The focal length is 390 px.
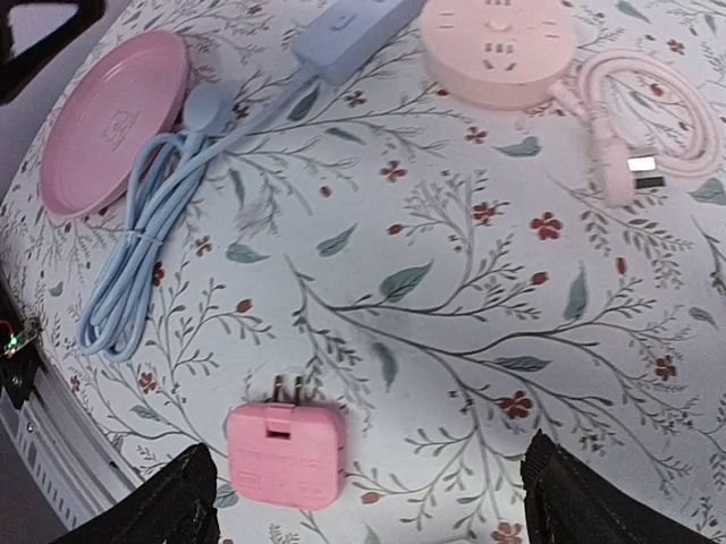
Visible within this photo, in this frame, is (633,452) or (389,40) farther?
(389,40)

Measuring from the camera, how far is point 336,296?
213mm

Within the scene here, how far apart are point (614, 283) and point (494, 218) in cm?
7.6

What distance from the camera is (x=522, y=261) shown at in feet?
0.633

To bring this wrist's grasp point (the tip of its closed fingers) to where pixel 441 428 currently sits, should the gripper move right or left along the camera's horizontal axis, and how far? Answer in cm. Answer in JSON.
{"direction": "right", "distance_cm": 3.8}

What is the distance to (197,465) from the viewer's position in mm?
85

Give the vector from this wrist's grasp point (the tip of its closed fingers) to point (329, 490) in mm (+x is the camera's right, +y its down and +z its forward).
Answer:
(-19, 61, 82)

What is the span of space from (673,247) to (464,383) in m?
0.145

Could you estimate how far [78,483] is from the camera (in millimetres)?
228

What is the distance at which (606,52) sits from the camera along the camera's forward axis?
0.673 ft

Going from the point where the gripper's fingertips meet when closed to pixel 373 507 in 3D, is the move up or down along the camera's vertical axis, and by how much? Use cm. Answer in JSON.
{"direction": "down", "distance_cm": 7.6}

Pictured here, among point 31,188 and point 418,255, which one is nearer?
point 418,255

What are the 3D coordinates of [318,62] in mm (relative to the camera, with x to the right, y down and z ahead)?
(-30, -133, 224)

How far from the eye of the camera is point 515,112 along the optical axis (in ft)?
0.696

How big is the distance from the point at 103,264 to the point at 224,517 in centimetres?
21.3

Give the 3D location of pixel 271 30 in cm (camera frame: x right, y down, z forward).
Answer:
(-7.9, -20.3, 27.8)

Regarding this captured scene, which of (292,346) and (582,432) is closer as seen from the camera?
(582,432)

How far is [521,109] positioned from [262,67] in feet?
0.640

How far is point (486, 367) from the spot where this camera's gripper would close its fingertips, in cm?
11.1

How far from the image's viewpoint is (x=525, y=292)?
0.620 ft

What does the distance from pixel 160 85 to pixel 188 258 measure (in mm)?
174

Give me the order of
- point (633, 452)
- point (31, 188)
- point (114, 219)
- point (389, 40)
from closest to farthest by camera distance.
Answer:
point (633, 452) < point (389, 40) < point (114, 219) < point (31, 188)

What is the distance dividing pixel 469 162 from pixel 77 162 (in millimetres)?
356

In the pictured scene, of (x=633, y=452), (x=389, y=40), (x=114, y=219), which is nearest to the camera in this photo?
(x=633, y=452)

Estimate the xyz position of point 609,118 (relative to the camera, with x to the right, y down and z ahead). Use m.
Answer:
(0.146, -0.090, 0.186)

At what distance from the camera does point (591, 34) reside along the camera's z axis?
211 mm

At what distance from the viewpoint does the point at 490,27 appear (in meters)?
0.196
